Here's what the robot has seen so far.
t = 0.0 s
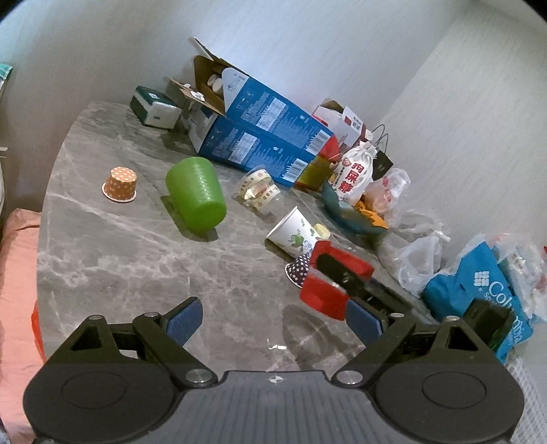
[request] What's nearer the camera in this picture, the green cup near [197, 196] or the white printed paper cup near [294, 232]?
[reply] the green cup
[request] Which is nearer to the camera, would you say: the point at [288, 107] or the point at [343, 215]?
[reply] the point at [288, 107]
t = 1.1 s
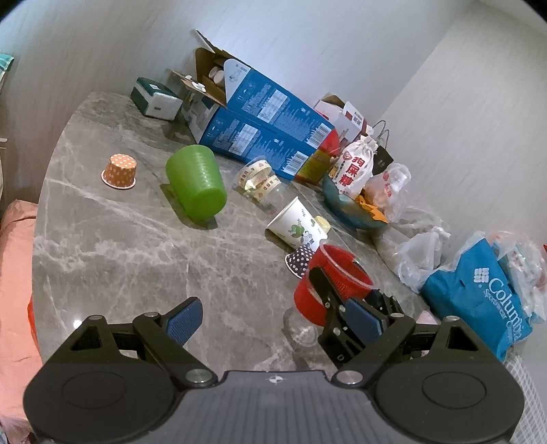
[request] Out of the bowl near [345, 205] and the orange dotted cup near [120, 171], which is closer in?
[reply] the orange dotted cup
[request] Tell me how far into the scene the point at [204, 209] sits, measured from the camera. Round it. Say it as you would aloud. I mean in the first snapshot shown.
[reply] twelve inches
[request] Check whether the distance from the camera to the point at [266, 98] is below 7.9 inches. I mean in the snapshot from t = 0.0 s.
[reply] no
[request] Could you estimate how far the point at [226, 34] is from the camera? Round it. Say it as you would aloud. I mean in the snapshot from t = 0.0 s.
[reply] twenty-one inches
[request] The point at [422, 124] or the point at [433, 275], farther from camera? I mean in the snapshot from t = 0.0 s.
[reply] the point at [422, 124]
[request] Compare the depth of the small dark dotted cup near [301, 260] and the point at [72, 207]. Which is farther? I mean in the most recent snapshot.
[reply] the small dark dotted cup near [301, 260]
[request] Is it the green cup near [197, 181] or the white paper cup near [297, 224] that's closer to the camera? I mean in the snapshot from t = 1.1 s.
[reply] the green cup
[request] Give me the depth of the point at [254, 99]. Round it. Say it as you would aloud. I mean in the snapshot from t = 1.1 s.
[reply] nineteen inches
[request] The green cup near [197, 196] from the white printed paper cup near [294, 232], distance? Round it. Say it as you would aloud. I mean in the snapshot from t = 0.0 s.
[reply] six inches
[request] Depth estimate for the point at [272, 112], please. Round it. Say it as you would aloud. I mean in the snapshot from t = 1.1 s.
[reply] twenty-one inches
